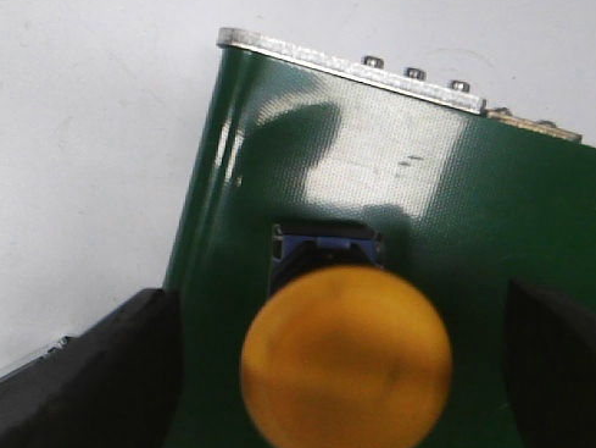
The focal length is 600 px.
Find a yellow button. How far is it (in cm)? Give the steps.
Location: (344, 366)
Opposite edges: (240, 369), (451, 369)
Size in the image = 451 - 240 = 211 px
Actual size ≈ 3.9 cm
Distance from the camera = focal length · actual size / size in the image = 600 · 3.9 / 211 = 11.1 cm
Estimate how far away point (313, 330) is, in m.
0.106
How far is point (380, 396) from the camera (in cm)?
10.7
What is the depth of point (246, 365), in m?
0.109
